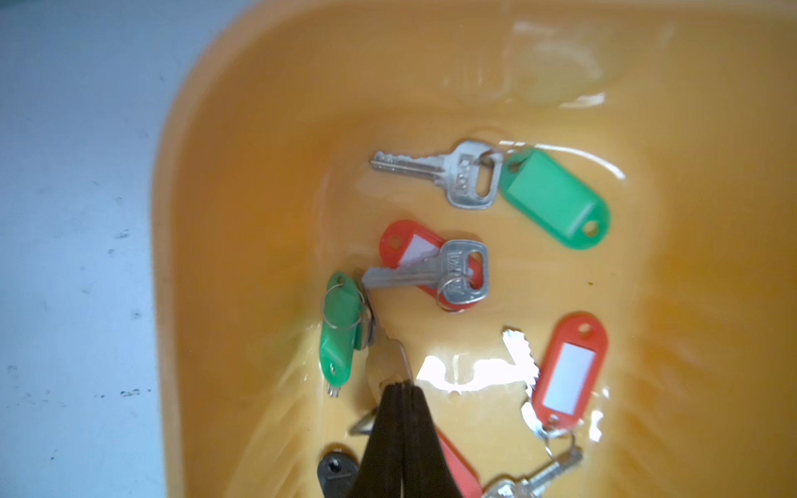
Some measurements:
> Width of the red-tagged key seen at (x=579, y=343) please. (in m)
0.023 metres
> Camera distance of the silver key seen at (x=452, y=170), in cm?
11.4 centimetres
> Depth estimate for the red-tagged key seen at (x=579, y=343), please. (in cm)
12.0 centimetres
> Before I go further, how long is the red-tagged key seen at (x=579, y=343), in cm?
5.3 centimetres
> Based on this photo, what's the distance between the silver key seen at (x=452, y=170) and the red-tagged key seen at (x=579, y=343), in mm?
88 millimetres
